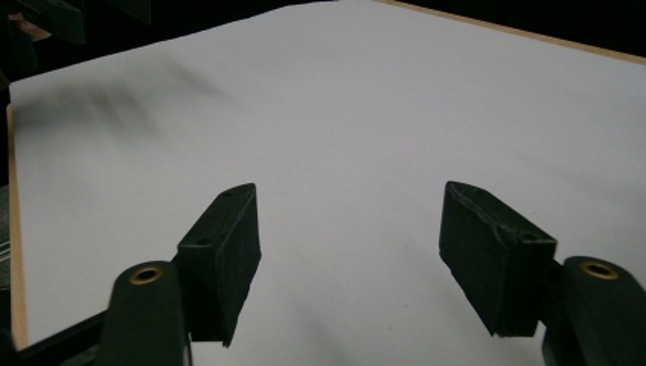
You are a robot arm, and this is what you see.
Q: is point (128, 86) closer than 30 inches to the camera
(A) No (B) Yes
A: B
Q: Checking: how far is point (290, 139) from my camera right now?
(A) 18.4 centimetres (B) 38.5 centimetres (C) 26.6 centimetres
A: C
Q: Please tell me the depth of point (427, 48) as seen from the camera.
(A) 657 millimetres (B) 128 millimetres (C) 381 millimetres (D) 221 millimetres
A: C
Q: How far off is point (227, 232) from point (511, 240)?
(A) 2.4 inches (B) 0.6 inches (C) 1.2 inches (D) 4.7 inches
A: A
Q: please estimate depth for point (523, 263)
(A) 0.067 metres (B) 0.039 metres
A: A
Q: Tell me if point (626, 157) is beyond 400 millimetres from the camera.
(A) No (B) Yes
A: A
